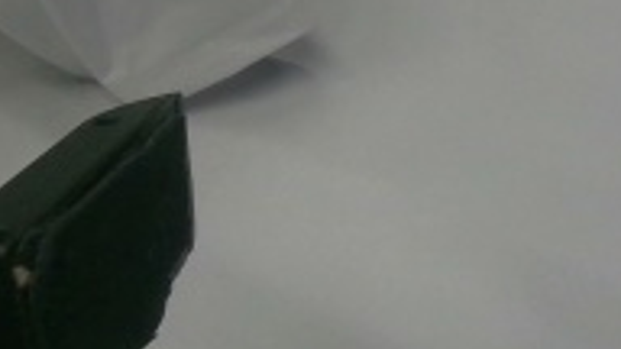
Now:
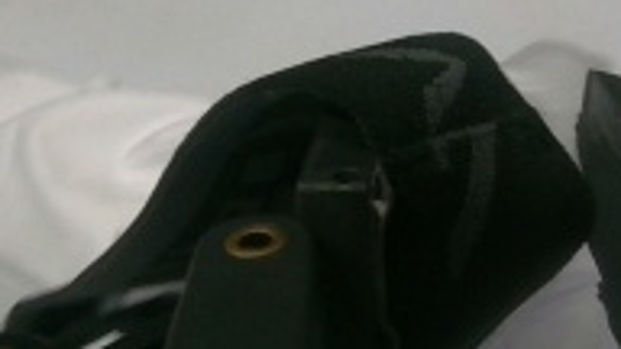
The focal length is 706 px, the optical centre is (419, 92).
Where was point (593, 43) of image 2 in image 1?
out of view
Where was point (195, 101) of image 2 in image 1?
out of view
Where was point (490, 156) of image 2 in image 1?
moved
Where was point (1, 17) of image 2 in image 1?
out of view
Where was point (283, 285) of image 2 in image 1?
on the gripper
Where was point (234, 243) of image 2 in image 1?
on the gripper
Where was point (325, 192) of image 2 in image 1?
on the gripper
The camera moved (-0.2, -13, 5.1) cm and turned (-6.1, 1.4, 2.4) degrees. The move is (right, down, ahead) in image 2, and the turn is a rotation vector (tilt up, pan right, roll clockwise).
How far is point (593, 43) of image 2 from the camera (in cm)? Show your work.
Same point in image 1: out of view, so can't triangulate
Depth ≈ 32.2 cm
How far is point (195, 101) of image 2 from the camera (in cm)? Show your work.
Same point in image 1: out of view, so can't triangulate
Depth ≈ 31.3 cm
